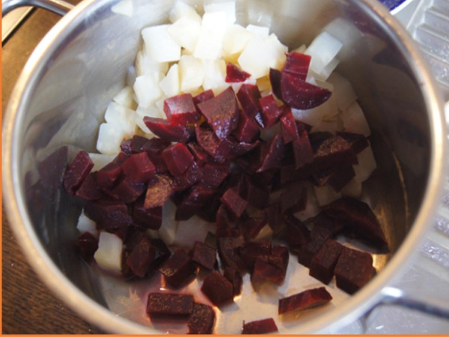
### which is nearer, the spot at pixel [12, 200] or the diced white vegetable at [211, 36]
the spot at pixel [12, 200]

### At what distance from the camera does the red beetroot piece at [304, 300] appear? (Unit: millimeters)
approx. 278 millimeters

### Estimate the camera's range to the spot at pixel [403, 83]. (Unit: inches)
approx. 10.8 inches

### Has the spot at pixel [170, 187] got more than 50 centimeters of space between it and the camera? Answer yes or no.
no

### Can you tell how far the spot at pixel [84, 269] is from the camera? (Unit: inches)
approx. 11.7 inches

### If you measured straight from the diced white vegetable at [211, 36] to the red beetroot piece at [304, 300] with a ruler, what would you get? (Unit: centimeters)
approx. 12.4 centimeters

